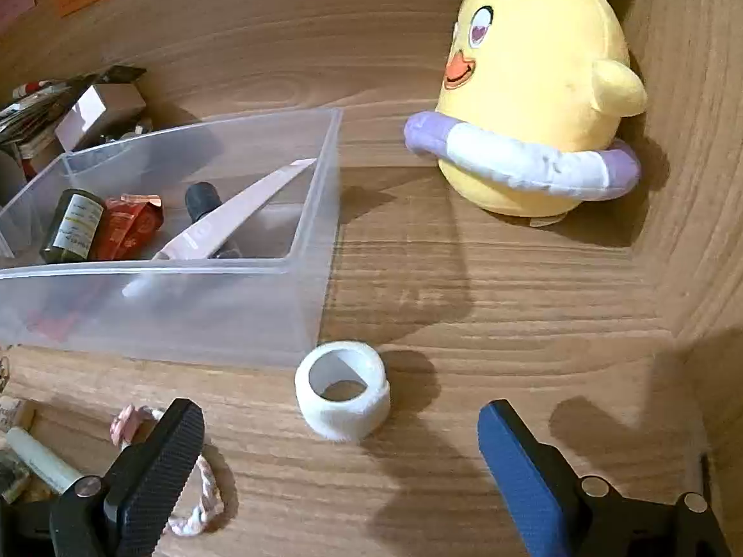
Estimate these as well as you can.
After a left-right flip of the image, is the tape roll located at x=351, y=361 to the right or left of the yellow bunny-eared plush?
right
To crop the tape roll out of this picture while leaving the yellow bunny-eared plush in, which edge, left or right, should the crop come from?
left
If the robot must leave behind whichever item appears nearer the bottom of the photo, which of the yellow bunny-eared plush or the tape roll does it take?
the yellow bunny-eared plush
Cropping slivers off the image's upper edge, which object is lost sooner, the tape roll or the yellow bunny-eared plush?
the yellow bunny-eared plush
